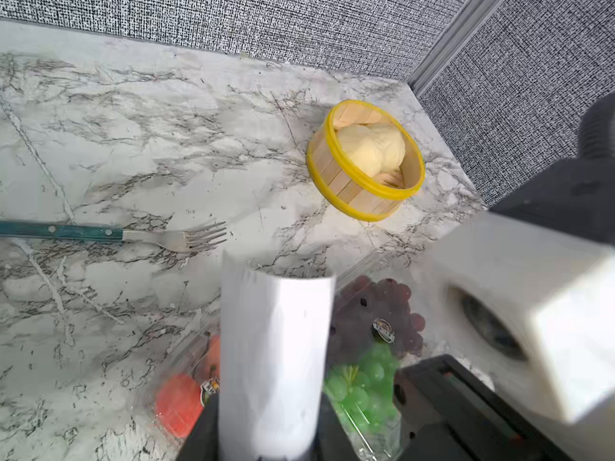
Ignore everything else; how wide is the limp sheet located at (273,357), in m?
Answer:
0.023
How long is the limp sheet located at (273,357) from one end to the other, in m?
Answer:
0.037
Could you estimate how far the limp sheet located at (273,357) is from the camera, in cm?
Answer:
6.5
